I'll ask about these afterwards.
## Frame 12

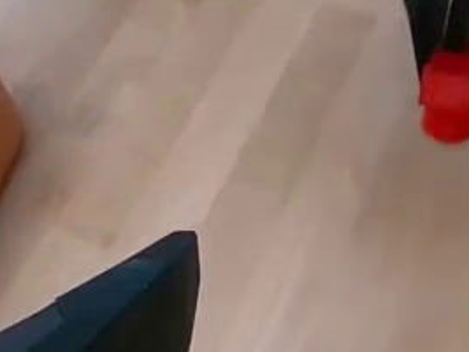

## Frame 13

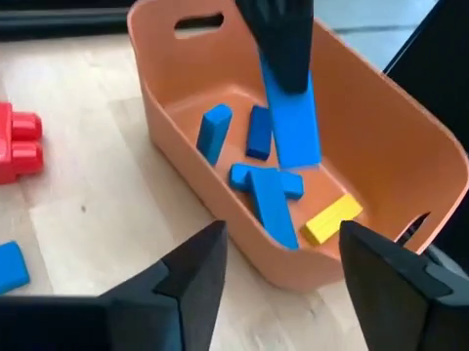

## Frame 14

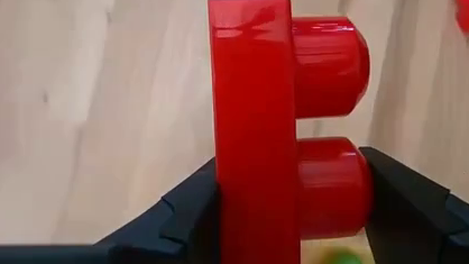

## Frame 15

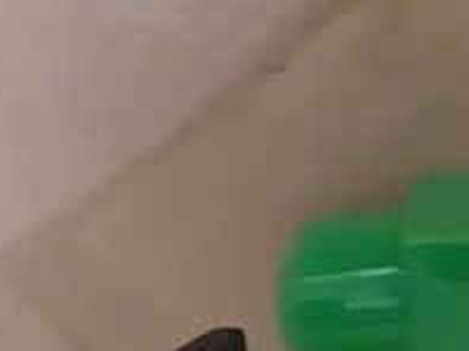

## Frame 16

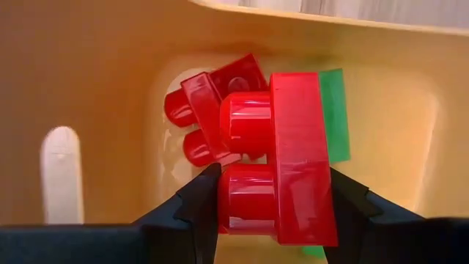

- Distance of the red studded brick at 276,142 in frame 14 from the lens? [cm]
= 8.3
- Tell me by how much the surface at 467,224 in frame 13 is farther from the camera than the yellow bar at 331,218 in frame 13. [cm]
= 84.7
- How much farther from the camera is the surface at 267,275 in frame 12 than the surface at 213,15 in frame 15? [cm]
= 23.3
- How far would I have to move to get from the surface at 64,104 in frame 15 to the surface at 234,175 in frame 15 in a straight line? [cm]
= 3.0
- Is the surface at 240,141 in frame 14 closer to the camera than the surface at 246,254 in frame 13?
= Yep
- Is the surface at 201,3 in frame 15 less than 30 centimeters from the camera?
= Yep
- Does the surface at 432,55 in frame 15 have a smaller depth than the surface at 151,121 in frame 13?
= Yep
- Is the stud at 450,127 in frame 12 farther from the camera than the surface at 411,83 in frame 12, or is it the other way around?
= surface at 411,83 in frame 12
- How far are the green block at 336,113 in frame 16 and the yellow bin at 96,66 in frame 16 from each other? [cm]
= 15.3
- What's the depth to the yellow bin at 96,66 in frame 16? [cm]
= 11.2
